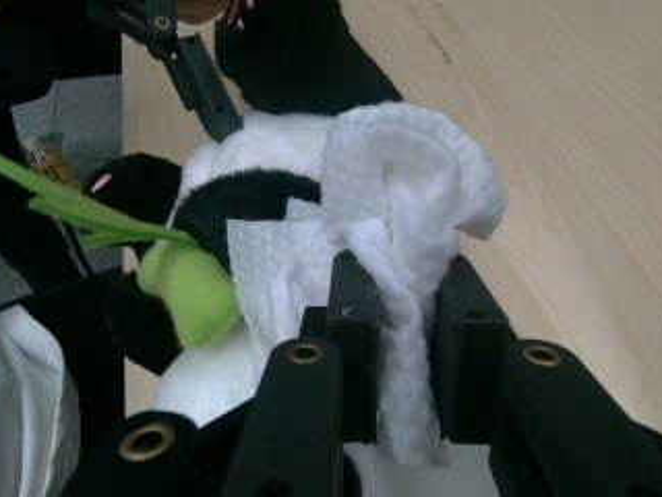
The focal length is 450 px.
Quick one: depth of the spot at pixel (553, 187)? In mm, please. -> about 279 millimeters
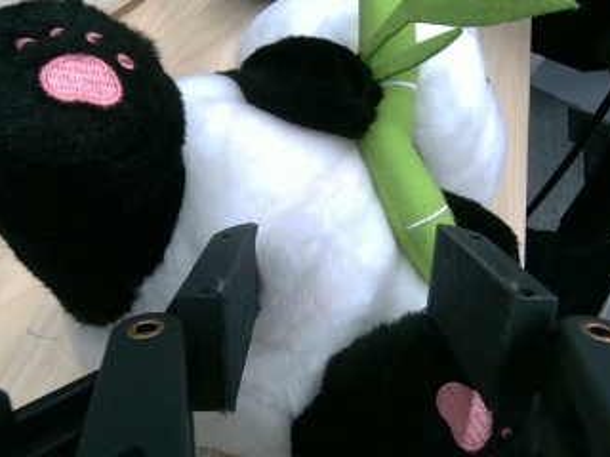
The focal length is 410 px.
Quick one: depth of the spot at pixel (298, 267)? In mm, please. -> about 121 millimeters
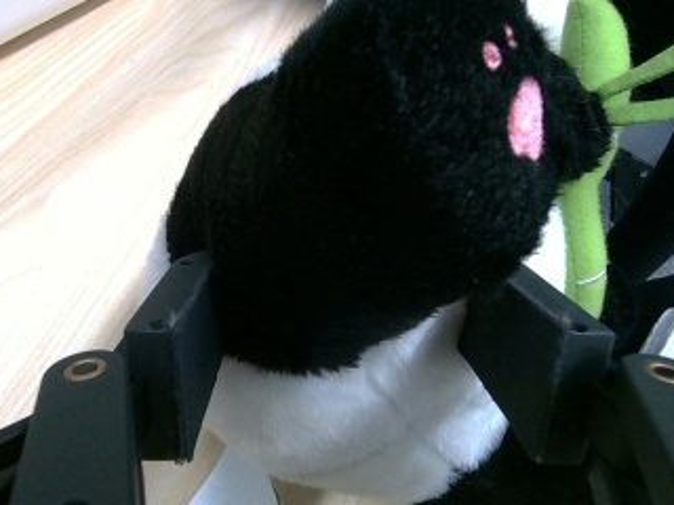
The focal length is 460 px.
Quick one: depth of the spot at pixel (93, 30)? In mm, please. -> about 267 millimeters
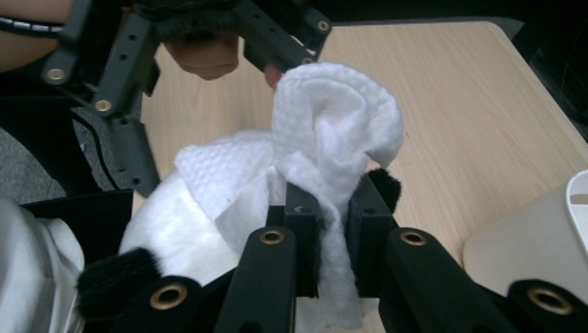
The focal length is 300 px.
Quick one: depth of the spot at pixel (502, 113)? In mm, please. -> about 437 millimeters
